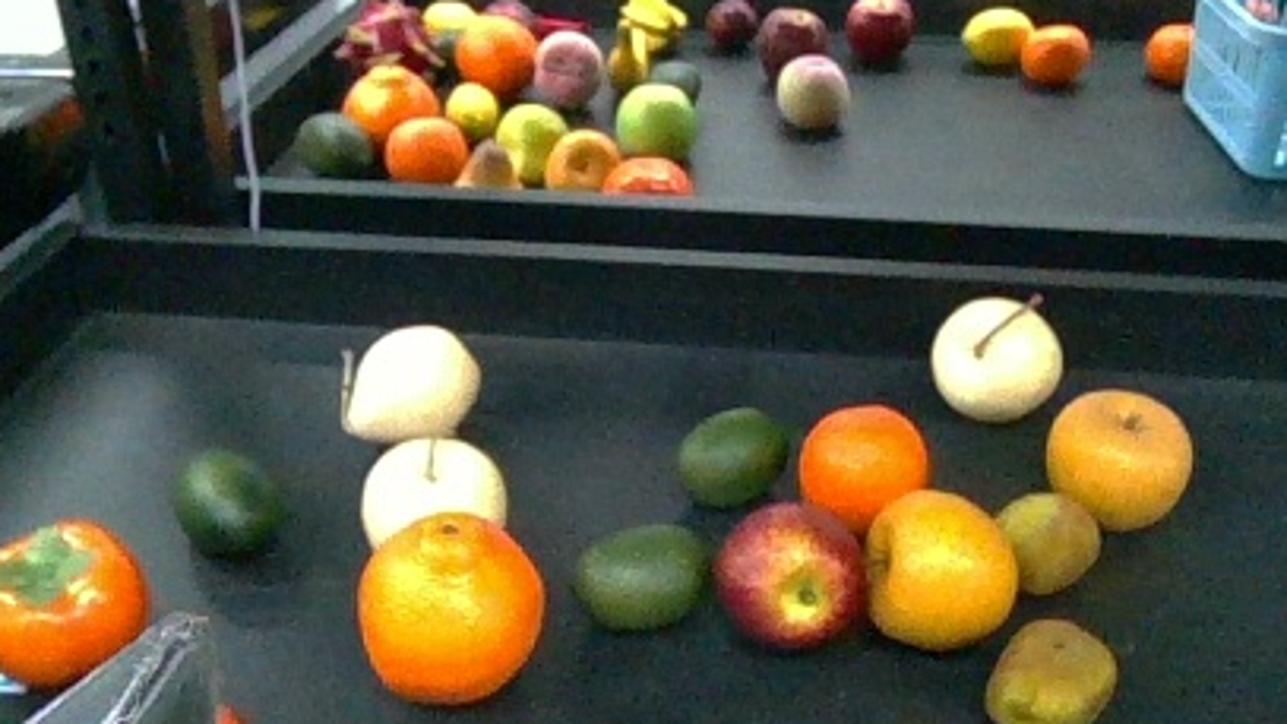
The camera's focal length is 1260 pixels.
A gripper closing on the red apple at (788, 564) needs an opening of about 3.1 inches.
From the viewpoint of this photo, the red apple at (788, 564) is 26.3 inches away.
